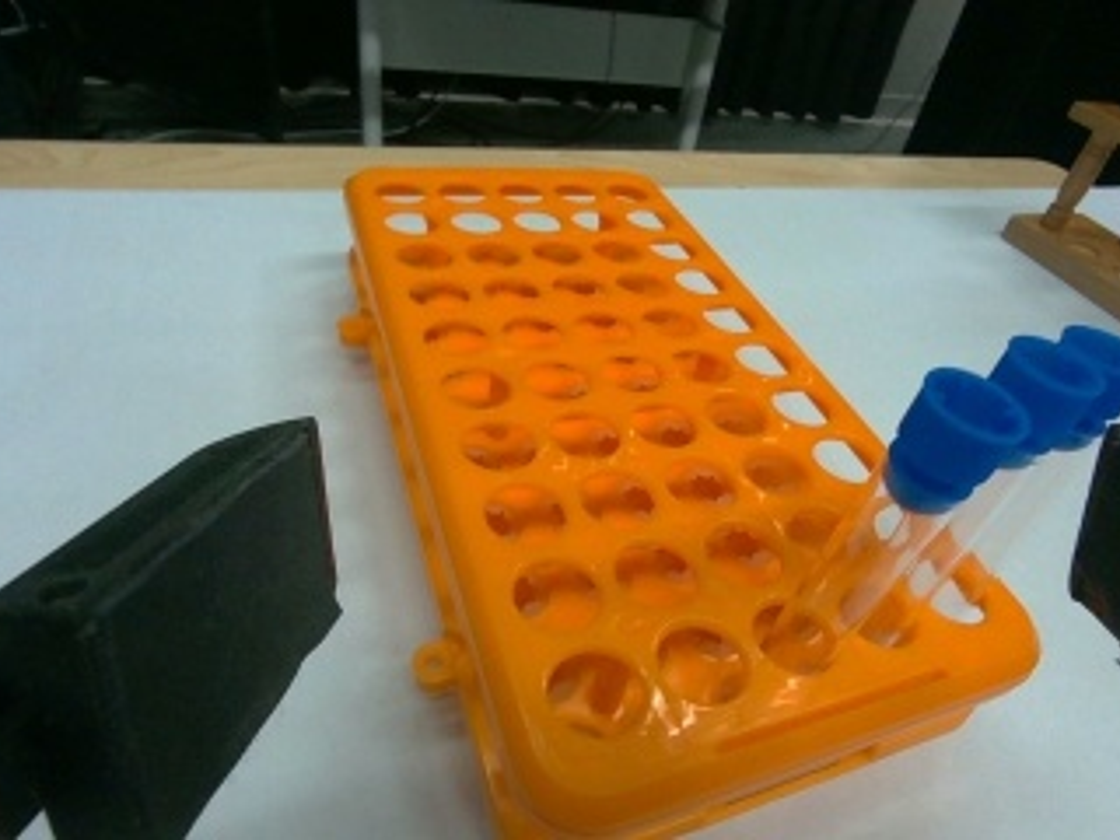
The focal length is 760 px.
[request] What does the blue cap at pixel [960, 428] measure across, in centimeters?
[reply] 1.5 cm
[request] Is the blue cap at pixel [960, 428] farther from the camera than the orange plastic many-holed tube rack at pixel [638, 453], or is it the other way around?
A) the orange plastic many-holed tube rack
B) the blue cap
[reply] A
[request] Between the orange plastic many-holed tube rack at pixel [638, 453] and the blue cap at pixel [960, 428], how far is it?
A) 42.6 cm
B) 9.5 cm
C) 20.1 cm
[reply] B
